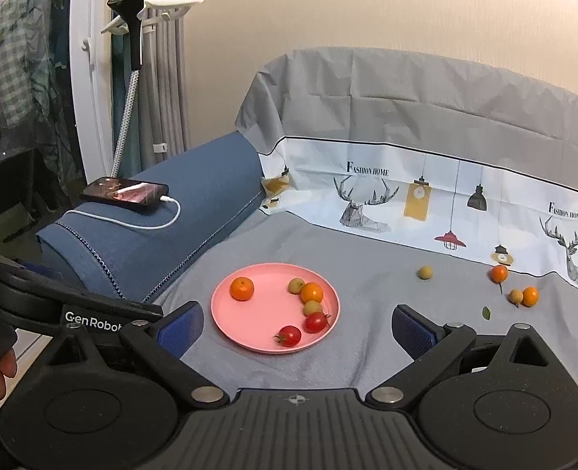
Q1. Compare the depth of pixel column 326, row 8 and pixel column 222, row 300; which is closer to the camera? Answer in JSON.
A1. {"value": "pixel column 222, row 300"}

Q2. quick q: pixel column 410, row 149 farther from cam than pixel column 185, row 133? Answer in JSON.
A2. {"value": false}

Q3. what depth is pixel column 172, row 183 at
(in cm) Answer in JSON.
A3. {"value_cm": 55.3}

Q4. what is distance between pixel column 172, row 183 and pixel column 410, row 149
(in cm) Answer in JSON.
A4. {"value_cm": 58.1}

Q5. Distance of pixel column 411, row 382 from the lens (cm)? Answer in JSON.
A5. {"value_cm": 6.1}

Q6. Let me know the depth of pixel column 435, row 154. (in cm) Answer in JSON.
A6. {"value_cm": 71.5}

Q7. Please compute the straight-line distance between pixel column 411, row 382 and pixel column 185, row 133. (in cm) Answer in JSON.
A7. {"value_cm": 128.8}

